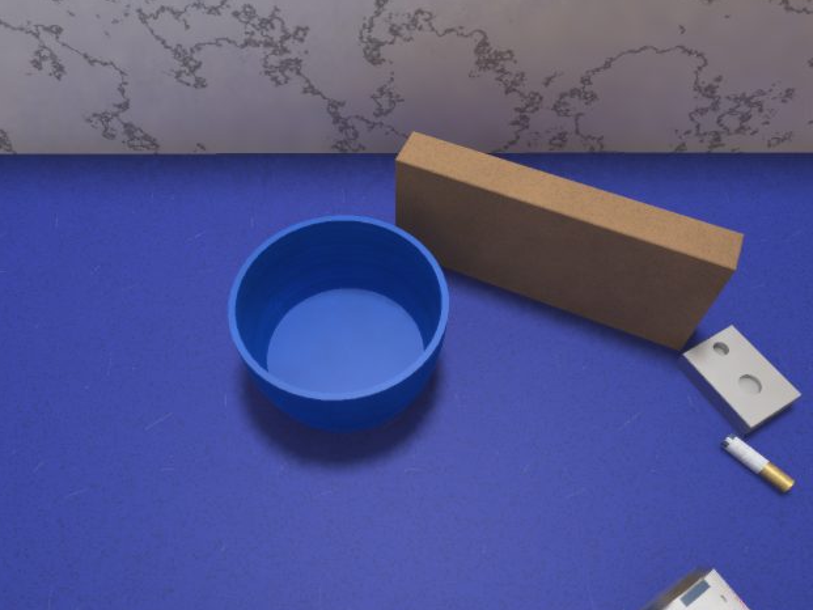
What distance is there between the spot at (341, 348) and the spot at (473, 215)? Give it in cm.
12.8

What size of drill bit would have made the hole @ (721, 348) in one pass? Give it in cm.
1.0

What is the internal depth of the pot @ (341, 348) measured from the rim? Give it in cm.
6.6

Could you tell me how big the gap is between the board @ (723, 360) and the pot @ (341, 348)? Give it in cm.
16.2

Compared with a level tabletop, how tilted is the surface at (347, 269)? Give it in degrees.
78

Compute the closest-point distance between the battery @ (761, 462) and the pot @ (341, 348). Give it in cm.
18.7

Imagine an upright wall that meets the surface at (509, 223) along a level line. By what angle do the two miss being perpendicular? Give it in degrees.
90

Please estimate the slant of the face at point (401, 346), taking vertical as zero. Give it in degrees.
90

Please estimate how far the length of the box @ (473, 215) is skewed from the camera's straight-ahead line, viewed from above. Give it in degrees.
67

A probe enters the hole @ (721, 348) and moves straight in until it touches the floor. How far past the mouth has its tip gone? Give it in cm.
0.7

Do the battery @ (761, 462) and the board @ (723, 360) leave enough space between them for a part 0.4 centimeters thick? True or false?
True

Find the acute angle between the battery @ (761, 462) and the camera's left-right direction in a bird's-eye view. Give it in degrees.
45

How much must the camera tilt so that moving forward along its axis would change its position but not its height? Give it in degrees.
57

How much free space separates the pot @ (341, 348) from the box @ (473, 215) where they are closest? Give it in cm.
3.1

